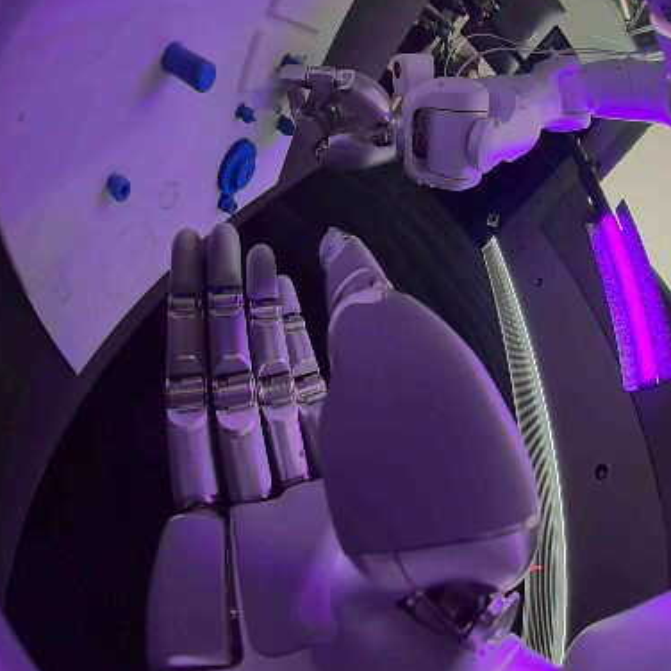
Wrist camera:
Operator: How far away from the viewer does point [518, 300] sit in centimetres? Answer in JSON.
Robot: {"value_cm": 165.7}
Operator: Measure point [554, 197] to point [555, 423], straight line. I need it in centimetres. Answer in JSON.
Robot: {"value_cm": 197.8}
Operator: Tell me how far into the scene point [554, 197] sits, measured from the camera. I need it in centimetres. Answer in JSON.
Robot: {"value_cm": 167.2}
Operator: Give me the range from the camera to point [245, 198]. I need it in centimetres. Answer in JSON.
Robot: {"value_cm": 34.0}
